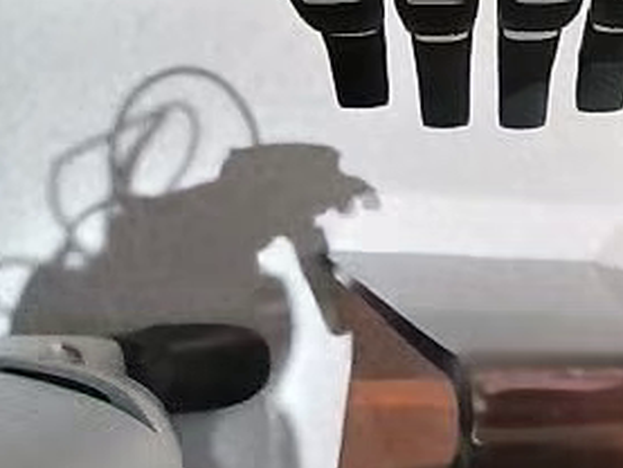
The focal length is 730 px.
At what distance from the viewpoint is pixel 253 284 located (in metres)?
0.61

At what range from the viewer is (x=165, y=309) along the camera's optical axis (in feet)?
1.96

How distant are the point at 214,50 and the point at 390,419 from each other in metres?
0.33

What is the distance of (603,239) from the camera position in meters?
0.66

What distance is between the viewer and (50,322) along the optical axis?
22.98 inches

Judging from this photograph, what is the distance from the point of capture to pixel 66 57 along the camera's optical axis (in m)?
0.59

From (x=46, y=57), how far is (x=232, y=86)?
0.425 ft

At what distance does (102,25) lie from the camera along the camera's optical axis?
0.59 meters

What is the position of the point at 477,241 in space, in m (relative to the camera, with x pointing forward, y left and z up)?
(0.637, -0.146, -0.008)

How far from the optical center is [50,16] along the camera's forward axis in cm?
58.8

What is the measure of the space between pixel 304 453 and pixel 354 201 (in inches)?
7.96

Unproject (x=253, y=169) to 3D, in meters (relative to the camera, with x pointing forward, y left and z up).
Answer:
(0.609, 0.044, 0.052)

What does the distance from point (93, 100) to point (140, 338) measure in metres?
0.18

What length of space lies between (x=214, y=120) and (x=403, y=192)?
0.16 metres

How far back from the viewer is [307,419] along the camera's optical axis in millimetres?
611

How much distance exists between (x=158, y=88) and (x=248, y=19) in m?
0.09

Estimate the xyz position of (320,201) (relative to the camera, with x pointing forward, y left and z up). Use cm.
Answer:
(61.7, -0.8, 2.7)

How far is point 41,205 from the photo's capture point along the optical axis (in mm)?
584
